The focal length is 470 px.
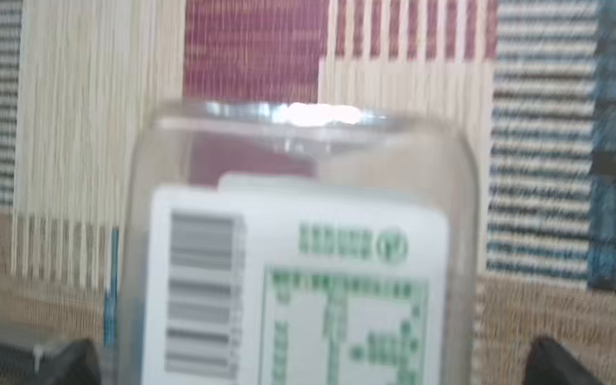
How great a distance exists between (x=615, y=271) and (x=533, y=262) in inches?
2.12

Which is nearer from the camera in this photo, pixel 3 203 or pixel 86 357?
pixel 86 357

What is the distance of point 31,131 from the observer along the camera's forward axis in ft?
1.612

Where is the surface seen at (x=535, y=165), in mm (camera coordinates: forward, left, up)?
(354, -170, 21)

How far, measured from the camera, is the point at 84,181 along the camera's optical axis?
0.479 metres

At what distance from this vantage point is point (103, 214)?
477 mm

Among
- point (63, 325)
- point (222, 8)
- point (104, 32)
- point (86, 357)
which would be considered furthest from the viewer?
point (63, 325)

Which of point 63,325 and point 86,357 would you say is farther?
point 63,325

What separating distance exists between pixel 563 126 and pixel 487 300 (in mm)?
136

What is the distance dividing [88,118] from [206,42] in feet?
0.484

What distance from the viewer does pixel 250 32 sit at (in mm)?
403

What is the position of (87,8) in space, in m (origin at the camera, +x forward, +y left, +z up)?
(0.451, 0.220, 0.174)

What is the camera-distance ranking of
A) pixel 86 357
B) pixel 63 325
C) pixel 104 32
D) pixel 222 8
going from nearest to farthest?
pixel 86 357
pixel 222 8
pixel 104 32
pixel 63 325

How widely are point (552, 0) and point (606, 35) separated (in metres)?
0.044

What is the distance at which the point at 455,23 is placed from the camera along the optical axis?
35.3 centimetres

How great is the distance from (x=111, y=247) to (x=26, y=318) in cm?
13.1

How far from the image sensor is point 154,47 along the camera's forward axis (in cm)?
43.4

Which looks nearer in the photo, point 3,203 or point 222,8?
point 222,8

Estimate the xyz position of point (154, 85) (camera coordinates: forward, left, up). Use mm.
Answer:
(440, 146, 97)

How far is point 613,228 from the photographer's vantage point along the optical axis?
34.6 centimetres

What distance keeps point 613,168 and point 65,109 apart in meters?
0.489

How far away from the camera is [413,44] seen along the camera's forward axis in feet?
1.196

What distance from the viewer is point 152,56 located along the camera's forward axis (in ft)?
1.430
